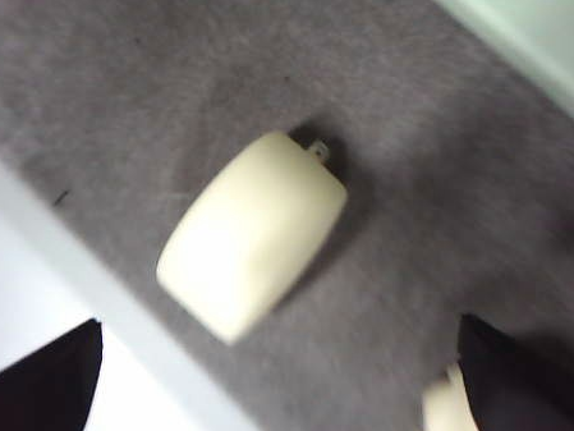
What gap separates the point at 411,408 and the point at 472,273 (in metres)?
0.051

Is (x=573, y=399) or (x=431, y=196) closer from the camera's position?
(x=573, y=399)

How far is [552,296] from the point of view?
17.9 centimetres

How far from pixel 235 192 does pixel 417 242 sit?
63 mm

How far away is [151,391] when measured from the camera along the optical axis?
8.79 inches

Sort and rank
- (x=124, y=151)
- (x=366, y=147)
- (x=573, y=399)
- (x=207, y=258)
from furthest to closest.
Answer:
(x=124, y=151) → (x=366, y=147) → (x=207, y=258) → (x=573, y=399)

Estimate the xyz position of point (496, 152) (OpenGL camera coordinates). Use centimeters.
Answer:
(6.5, 1.9, -17.9)

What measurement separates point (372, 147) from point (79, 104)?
4.41 inches

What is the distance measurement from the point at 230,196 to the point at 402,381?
0.285ft

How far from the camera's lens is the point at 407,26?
0.597 feet

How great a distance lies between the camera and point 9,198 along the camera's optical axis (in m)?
0.231

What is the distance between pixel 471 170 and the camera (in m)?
0.181

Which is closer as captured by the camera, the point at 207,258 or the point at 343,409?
the point at 207,258

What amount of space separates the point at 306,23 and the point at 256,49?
0.062ft

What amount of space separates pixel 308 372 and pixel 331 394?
0.035 ft

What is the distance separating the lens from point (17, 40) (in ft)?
0.727

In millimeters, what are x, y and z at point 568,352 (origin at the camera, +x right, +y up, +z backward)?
(86, -42, -180)

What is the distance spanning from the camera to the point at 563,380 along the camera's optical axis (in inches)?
3.68

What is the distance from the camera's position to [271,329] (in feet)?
0.679

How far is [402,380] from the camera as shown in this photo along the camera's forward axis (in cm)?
19.6

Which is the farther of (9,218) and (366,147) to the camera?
(9,218)

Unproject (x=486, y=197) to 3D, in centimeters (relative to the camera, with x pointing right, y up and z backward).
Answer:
(6.2, 0.6, -18.1)

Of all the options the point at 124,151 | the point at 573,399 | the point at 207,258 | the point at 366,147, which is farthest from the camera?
the point at 124,151
